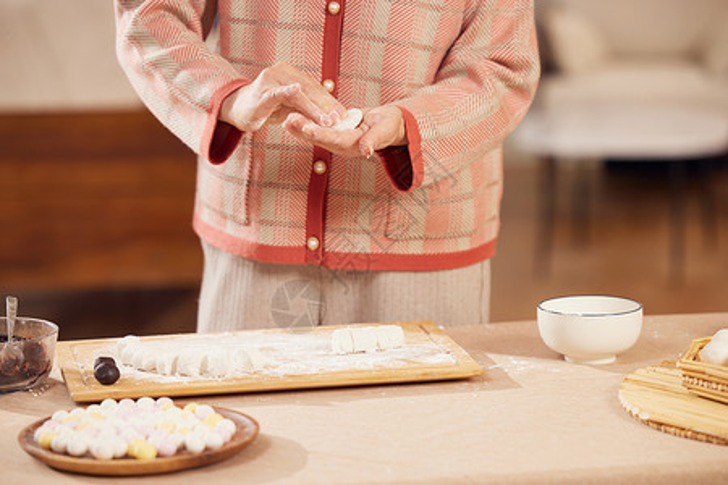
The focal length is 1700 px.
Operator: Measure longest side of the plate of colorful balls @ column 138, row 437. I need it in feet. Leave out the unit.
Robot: 0.8
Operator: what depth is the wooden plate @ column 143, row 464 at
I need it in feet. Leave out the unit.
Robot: 5.4
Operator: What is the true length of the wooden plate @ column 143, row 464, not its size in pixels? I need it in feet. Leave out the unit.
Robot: 0.7
